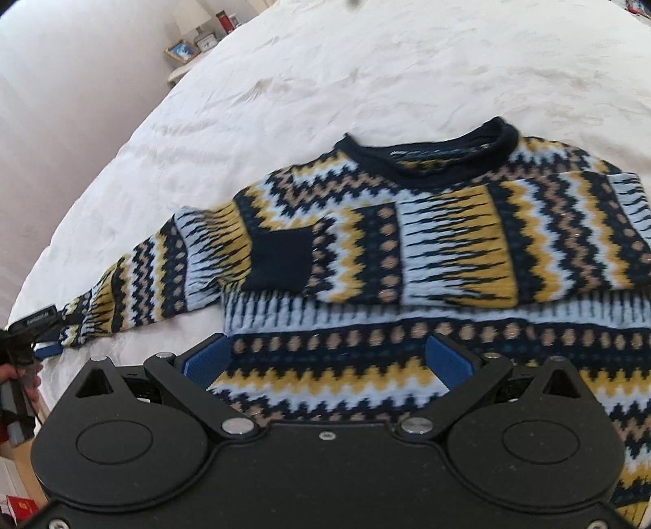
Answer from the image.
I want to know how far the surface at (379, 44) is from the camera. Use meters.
0.438 m
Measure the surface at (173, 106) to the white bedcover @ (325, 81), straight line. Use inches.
18.4 in
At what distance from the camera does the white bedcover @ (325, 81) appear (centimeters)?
42.0 cm
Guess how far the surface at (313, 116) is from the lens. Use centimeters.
38.0 cm
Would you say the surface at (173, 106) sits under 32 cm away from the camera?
no
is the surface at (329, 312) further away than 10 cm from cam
yes
